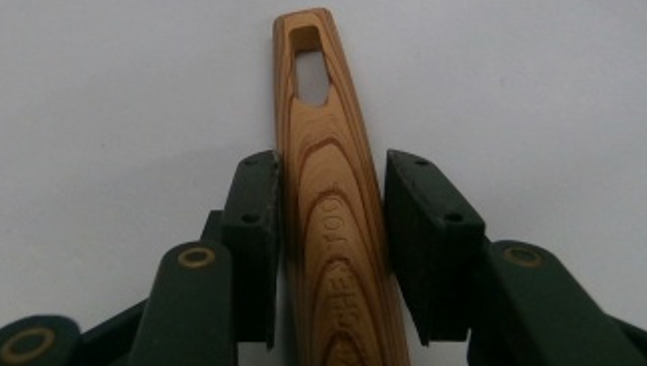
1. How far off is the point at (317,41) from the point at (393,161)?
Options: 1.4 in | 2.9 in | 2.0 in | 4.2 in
1.4 in
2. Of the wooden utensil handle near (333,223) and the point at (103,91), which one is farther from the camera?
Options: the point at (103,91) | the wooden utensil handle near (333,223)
the point at (103,91)
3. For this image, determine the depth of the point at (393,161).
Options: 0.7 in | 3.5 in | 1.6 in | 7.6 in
3.5 in
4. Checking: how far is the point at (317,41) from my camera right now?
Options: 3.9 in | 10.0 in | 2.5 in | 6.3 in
3.9 in
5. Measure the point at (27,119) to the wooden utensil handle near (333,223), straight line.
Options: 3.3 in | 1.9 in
3.3 in
